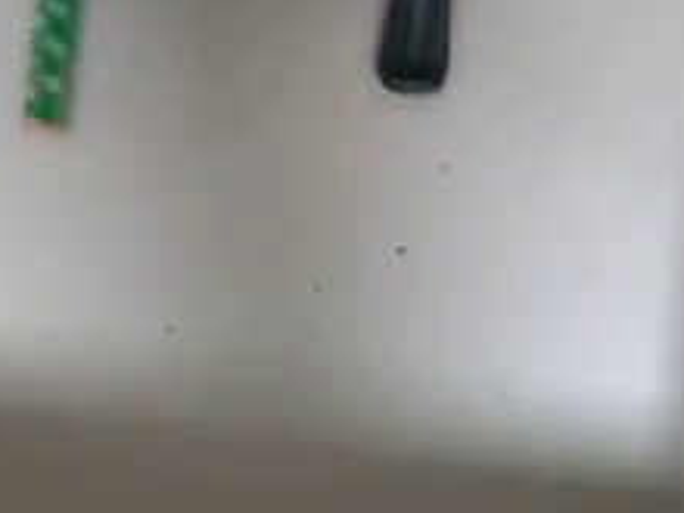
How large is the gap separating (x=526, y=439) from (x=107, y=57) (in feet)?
0.587

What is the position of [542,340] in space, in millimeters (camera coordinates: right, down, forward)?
(62, 25, 326)

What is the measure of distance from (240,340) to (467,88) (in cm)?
10.7

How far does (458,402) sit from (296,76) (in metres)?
0.115

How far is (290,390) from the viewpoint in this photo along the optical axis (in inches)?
13.07

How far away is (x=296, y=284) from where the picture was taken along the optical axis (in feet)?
1.076

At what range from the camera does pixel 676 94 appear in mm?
306

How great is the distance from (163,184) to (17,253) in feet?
0.172

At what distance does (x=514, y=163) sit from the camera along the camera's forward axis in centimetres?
31.6

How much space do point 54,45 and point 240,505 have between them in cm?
15.8

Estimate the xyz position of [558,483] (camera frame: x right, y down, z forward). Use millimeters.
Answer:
(68, 71, 337)

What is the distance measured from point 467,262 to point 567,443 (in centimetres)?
6.6

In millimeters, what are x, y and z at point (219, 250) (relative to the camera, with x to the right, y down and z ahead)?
(-40, -2, 325)

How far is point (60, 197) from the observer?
12.62 inches

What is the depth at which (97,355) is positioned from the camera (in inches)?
12.92

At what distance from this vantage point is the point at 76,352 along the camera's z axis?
328 millimetres

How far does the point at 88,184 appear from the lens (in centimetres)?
32.0

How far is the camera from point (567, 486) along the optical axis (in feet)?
1.106
